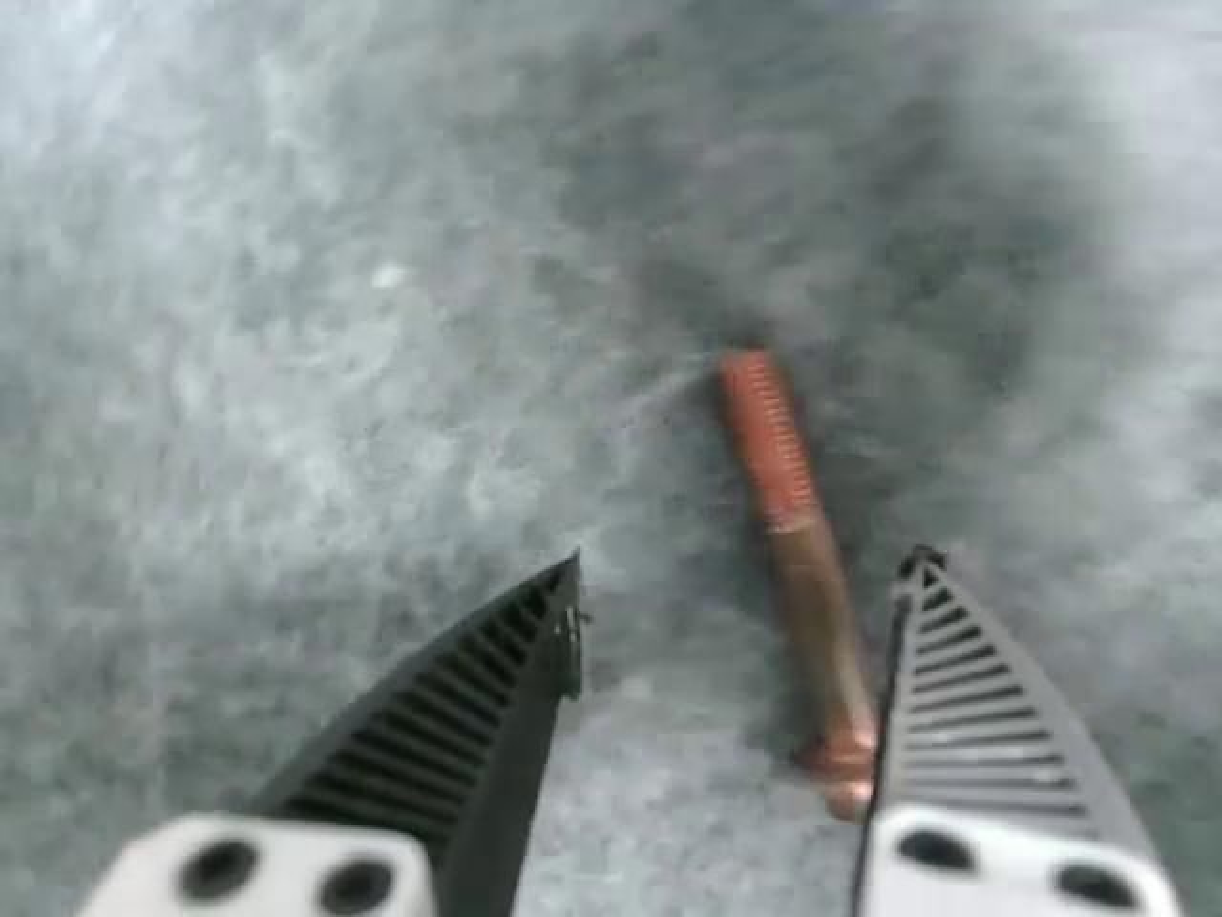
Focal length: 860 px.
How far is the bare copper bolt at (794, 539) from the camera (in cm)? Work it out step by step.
Physical size ~ 7.5 cm
Edge pixels: (753, 349), (855, 816)
Apparent size = sqrt((855 - 753)**2 + (816 - 349)**2) = 478 px
Distance from the camera = focal length * physical size / apparent size = 860 * 7.5 / 478 = 13.5 cm
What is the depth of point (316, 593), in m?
0.144
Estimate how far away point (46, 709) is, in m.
0.147
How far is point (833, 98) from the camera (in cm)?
13.7
